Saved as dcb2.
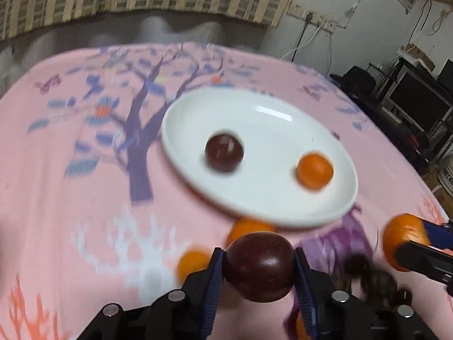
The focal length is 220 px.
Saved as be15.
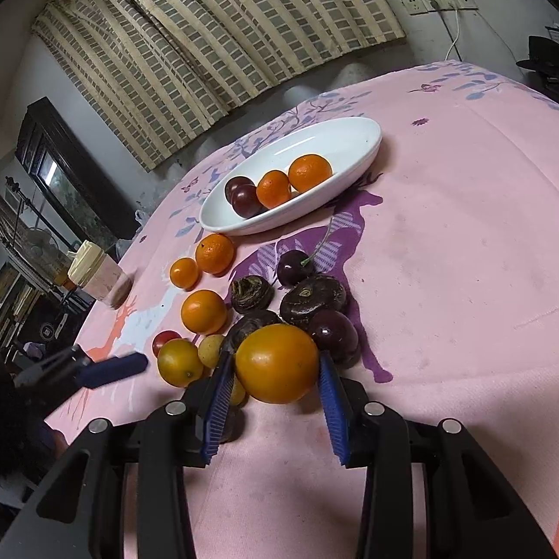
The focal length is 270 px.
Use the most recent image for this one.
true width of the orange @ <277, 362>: 3.7 cm
